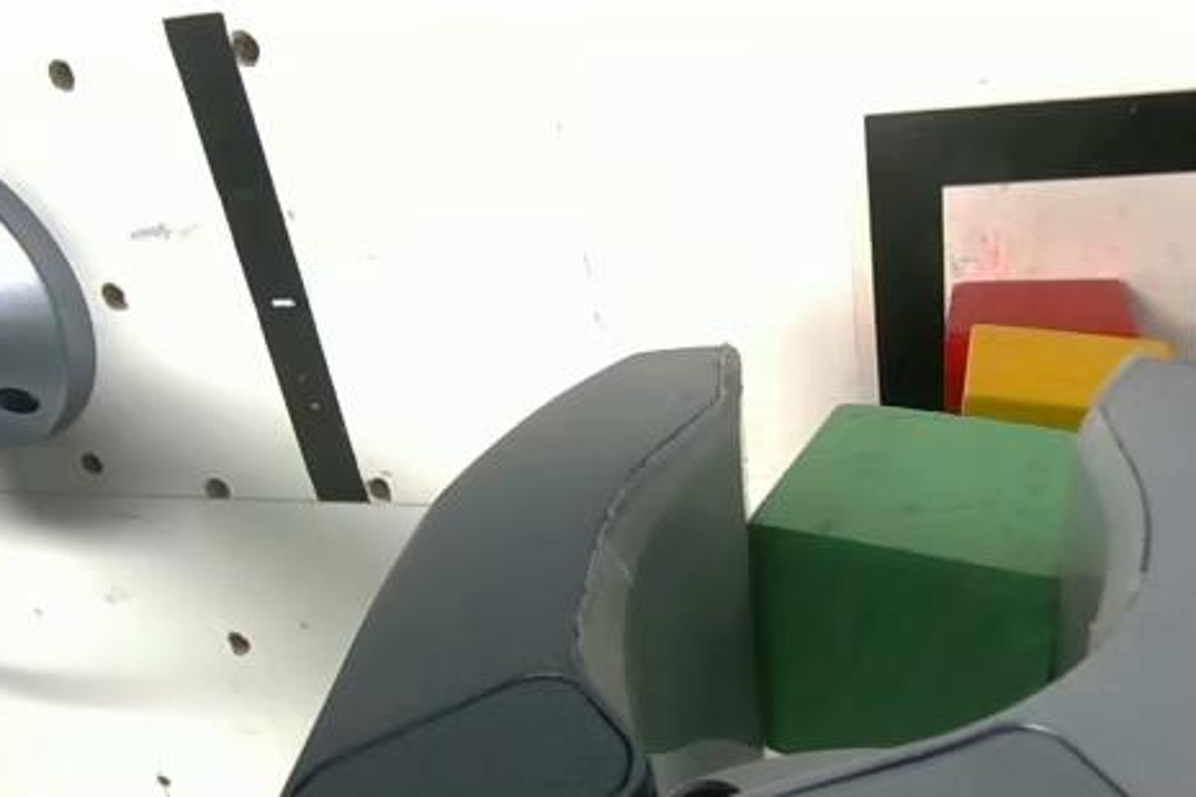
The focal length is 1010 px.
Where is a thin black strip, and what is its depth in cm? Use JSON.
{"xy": [201, 50], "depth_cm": 27.5}
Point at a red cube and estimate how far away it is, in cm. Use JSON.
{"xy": [1094, 307], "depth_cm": 23.2}
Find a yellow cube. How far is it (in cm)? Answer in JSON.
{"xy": [1032, 376], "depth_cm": 18.9}
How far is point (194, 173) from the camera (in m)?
0.292
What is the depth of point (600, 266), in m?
0.275
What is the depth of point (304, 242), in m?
0.293
